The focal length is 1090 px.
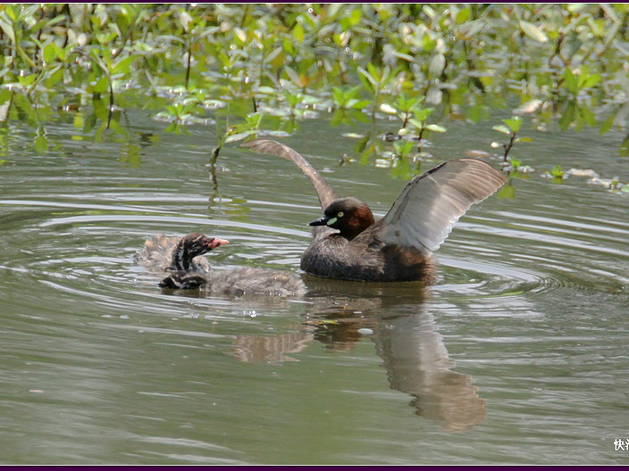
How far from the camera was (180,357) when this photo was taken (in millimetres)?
5457

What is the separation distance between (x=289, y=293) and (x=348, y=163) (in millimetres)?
3898

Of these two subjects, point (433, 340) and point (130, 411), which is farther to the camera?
point (433, 340)

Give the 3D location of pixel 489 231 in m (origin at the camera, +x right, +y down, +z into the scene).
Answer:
(1.43, -0.03, 8.87)

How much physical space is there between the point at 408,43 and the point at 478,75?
159 cm

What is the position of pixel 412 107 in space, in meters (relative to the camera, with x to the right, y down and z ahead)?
(1.04, -1.36, 11.51)

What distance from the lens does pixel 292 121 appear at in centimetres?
1245

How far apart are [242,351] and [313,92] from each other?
28.6 feet

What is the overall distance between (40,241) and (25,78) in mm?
4403

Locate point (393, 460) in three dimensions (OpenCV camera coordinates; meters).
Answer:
(0.31, 0.89, 4.29)

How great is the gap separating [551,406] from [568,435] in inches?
14.1

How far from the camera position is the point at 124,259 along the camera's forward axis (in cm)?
774

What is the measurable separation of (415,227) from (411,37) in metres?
7.03

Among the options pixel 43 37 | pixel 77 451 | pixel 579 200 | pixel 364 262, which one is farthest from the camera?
pixel 43 37

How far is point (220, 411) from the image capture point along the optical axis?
4720mm

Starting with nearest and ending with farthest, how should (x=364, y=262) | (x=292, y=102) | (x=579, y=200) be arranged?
(x=364, y=262)
(x=579, y=200)
(x=292, y=102)

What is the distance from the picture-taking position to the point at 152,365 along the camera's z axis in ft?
17.4

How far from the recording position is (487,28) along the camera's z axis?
18842mm

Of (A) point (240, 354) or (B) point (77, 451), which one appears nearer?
(B) point (77, 451)

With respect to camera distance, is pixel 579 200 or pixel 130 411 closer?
pixel 130 411

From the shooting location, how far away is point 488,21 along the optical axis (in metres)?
19.0

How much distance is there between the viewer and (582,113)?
13821mm

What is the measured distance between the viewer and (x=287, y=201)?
31.1 feet
